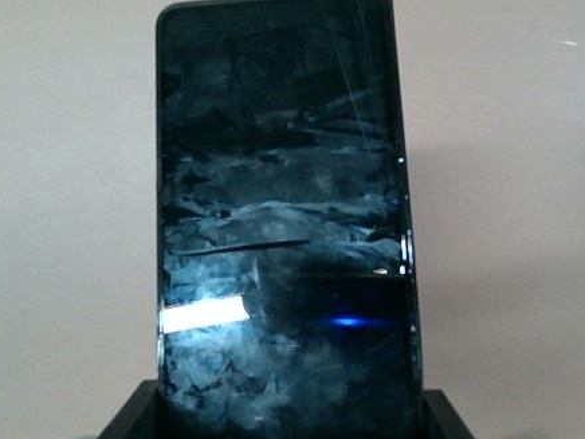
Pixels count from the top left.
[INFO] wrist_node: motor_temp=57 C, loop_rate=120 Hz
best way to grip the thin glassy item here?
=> gently, by its side edges
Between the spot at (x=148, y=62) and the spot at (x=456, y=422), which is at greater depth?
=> the spot at (x=148, y=62)
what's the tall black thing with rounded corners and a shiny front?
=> It's a smartphone.
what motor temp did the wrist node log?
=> The wrist node logged a motor temp of 57 C.
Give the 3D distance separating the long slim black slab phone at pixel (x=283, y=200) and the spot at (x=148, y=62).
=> roughly 26.8 cm
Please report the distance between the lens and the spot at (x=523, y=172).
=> roughly 36.7 cm
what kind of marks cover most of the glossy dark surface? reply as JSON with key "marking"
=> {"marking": "smudges"}
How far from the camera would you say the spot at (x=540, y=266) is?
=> roughly 36.9 cm
